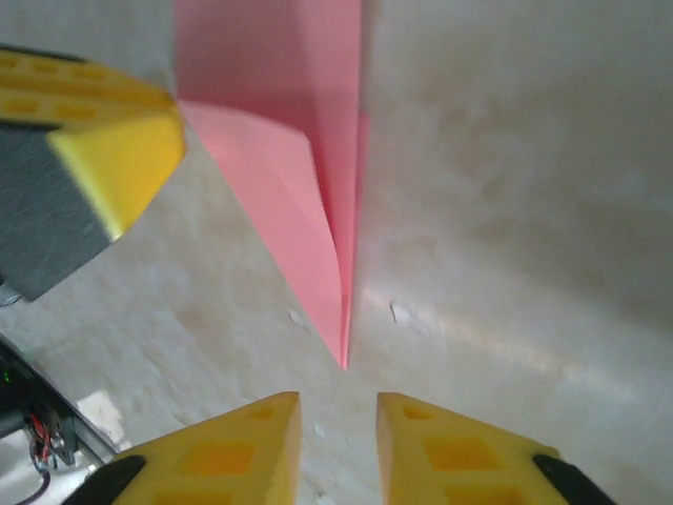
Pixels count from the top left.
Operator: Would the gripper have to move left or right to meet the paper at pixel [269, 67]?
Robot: left
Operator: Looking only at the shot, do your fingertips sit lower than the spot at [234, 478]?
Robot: no
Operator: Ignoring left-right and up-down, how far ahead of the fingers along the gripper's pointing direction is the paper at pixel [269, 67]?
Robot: 99 mm
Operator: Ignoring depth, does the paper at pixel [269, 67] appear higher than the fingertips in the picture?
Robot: yes
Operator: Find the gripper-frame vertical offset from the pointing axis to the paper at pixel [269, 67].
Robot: up by 69 mm
